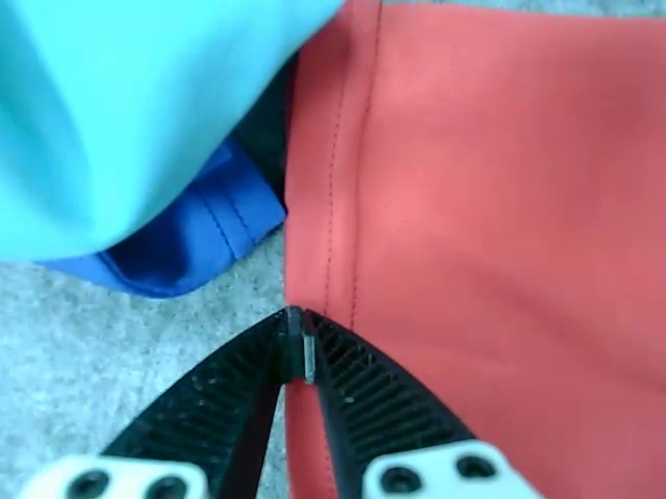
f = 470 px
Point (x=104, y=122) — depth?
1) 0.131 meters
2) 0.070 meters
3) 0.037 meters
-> 2) 0.070 meters
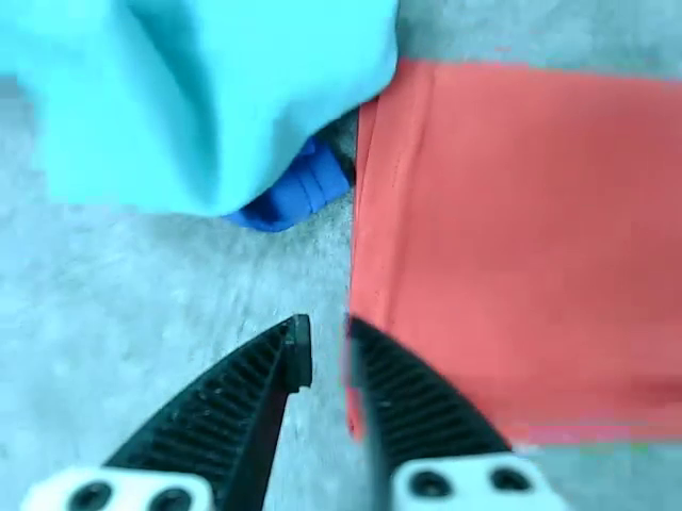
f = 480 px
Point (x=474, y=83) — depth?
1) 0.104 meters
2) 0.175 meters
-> 2) 0.175 meters
